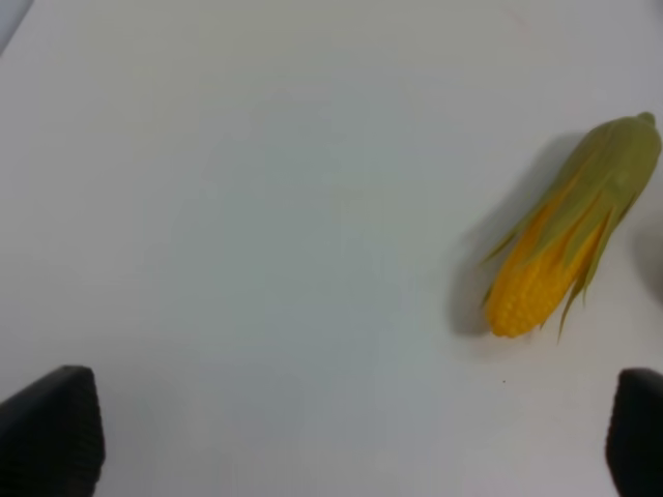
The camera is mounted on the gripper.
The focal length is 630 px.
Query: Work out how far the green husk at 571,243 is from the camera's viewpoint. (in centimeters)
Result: Approximately 37.7cm.
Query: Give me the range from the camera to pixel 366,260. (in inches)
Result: 16.4in.
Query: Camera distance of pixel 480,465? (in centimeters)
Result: Estimated at 35.6cm.
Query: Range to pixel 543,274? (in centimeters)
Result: Somewhere near 36.6cm.
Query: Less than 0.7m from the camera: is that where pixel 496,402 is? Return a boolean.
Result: true
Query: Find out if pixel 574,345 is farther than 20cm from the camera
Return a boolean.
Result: true
